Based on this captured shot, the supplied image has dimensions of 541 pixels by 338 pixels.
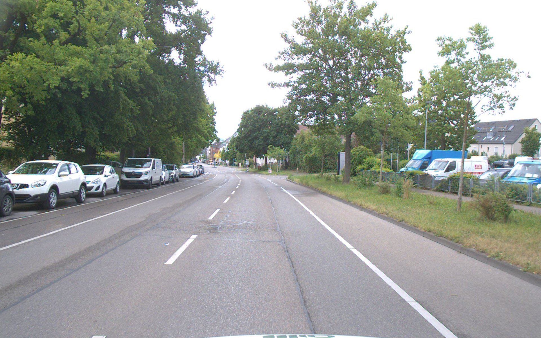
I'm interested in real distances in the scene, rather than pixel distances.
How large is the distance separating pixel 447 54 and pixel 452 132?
3529 centimetres

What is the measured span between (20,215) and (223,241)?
25.5ft

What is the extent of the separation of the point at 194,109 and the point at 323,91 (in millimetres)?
18383

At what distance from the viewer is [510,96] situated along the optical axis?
44.2 feet

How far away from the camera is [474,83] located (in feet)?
41.8

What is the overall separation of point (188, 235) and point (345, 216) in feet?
20.1

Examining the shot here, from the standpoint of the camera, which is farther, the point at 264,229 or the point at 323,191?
the point at 323,191

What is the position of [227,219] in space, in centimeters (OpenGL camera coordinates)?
(-139, -149, -1329)

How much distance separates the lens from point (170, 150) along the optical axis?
2379 inches

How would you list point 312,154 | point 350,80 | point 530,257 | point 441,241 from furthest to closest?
point 312,154 > point 350,80 > point 441,241 > point 530,257

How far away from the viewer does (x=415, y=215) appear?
1277cm

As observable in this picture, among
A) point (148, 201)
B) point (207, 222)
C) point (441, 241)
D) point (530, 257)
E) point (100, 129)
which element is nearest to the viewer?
point (530, 257)

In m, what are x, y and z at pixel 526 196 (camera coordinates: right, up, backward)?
(10.49, -1.18, -18.95)

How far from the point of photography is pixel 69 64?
2288 cm

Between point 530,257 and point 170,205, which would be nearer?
point 530,257

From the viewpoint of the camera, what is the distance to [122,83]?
2816 centimetres

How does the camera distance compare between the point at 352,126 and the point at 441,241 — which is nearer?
the point at 441,241

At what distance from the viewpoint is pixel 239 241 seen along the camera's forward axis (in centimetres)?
933

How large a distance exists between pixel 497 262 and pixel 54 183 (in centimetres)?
1377

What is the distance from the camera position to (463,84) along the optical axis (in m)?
12.9

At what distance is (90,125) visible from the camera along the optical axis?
91.0 ft

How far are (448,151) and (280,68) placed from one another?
66.2ft

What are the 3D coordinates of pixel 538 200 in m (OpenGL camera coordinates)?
(10.79, -1.32, -18.64)
